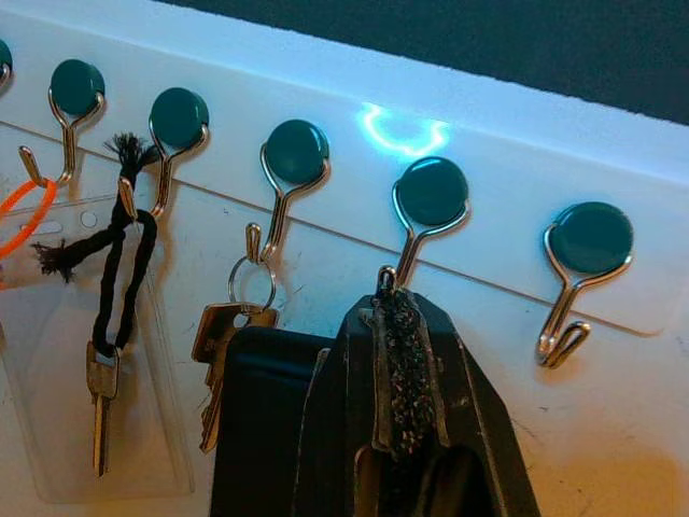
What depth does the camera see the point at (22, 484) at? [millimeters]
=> 169mm.
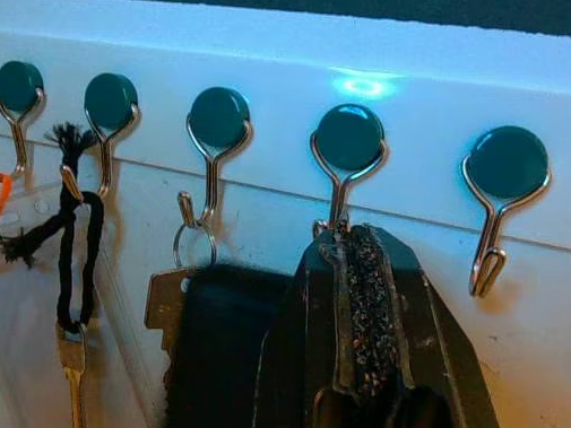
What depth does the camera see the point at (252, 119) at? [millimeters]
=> 133mm.
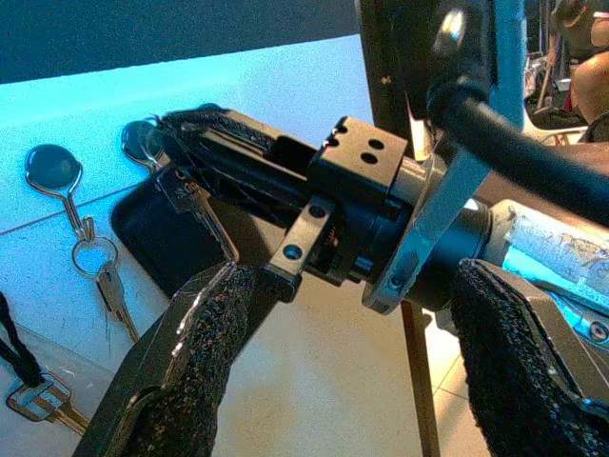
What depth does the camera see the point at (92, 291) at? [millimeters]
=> 177mm.
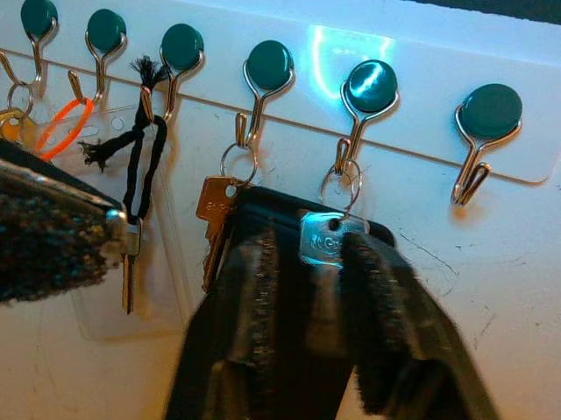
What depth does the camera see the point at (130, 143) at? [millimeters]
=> 151mm.
